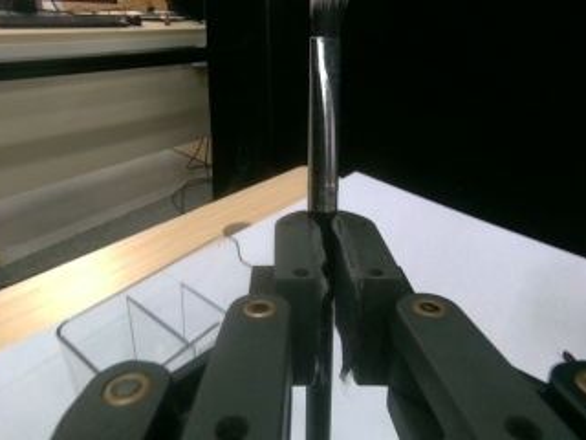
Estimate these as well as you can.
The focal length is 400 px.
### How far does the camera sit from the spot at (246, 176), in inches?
63.2 inches.

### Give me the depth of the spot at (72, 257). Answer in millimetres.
1446 millimetres.

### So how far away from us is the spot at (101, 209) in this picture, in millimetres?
1714 millimetres.

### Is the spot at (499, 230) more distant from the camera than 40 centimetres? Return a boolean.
True

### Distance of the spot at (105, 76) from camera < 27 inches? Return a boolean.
False

